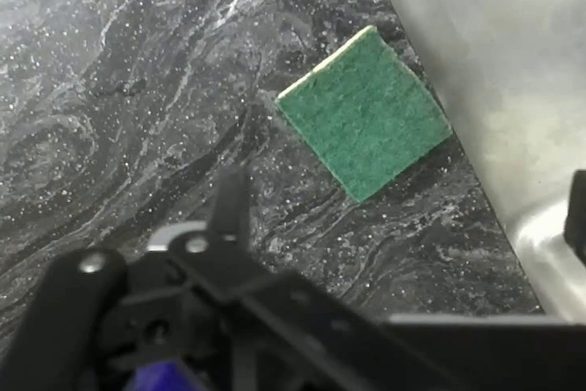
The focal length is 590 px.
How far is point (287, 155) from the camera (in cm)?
36.2
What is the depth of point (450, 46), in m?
0.483
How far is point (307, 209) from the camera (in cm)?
37.0
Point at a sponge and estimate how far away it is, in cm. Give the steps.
Pixel: (358, 107)
Edges: (323, 60), (406, 167)
Span in pixels = √((406 - 323)² + (167 - 60)²) = 135 px
Physical span ≈ 8.1 cm
Depth = focal length × physical span / span in pixels = 590 × 8.1 / 135 = 35.4 cm
